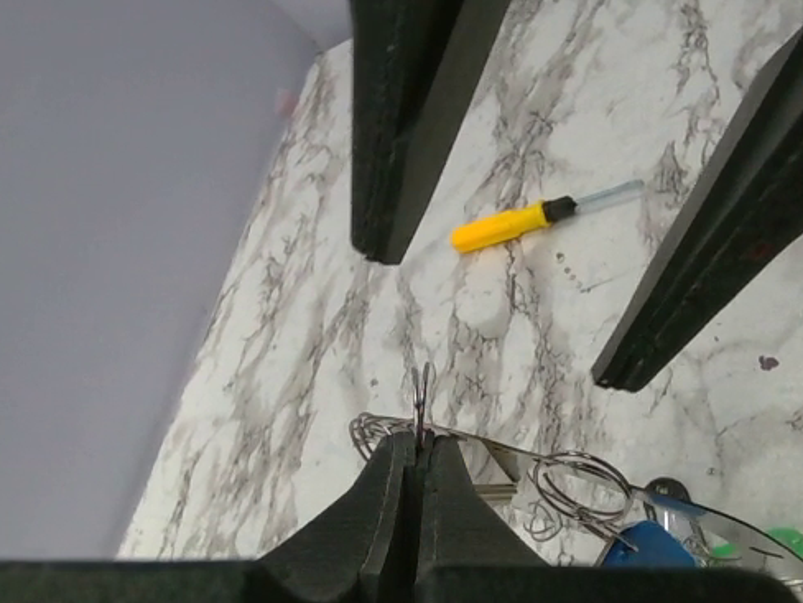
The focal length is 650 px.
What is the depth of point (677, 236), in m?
0.096
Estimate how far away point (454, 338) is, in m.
0.455
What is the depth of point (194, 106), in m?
0.704
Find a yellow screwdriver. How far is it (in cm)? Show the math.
Pixel: (505, 226)
Edge pixels: (453, 242), (642, 183)
Size in the image = √((642 - 453)² + (242 - 183)²) = 198 px
Real size ≈ 13.9 cm
Distance = focal length × real size / size in the image = 650 × 13.9 / 198 = 45.6 cm
